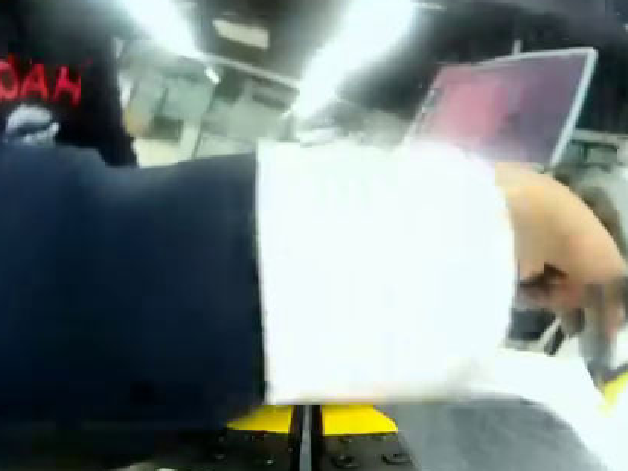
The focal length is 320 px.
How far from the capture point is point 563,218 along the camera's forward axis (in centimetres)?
11.9

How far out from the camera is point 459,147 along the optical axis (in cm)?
39.1

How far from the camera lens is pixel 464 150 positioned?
0.380 meters

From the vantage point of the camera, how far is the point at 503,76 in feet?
1.114

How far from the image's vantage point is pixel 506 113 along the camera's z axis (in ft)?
1.044

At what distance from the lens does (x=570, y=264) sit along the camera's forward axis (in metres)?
0.132

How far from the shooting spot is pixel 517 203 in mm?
123

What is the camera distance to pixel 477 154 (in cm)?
34.9
